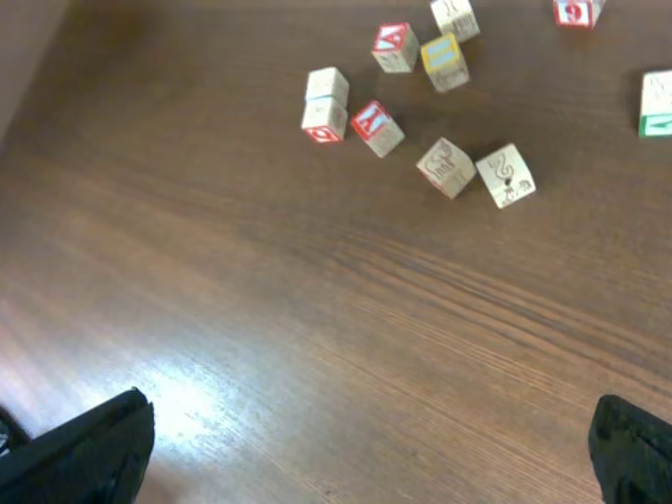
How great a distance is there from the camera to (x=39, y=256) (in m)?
0.67

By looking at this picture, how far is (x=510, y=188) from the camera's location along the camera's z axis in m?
0.32

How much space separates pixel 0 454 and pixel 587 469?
615mm

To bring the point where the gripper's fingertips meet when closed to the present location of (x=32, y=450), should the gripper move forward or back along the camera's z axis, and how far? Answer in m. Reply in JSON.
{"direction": "back", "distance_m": 0.025}

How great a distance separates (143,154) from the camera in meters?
0.61

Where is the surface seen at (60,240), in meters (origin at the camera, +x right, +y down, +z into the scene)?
(-0.378, -0.016, 0.652)

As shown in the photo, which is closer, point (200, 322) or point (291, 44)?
point (200, 322)

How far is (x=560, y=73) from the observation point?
0.35 meters

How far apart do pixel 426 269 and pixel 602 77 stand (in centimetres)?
19.8

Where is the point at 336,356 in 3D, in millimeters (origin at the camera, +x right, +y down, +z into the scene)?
(1, 87, 380)

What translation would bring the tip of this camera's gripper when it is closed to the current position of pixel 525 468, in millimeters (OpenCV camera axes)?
(116, 106, 190)

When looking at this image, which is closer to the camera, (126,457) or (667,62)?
(126,457)

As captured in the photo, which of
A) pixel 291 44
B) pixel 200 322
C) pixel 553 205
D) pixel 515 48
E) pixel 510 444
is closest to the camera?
pixel 510 444

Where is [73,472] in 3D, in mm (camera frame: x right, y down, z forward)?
(-41, 35, 74)

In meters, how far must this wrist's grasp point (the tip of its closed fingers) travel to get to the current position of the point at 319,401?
0.30

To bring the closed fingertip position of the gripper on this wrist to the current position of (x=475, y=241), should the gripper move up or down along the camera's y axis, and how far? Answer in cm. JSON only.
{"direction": "up", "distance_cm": 4.3}

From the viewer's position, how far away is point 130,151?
0.63 metres

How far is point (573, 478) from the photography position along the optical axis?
269mm

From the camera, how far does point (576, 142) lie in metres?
0.33

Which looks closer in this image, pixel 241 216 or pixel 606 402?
pixel 606 402

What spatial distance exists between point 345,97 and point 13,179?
0.64 metres

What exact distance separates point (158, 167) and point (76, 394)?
283 millimetres

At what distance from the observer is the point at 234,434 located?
411mm

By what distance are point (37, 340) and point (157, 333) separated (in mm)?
225

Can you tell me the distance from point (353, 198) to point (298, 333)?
0.13 metres

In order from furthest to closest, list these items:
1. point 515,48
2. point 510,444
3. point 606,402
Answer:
point 515,48, point 510,444, point 606,402

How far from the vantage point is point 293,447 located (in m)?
0.38
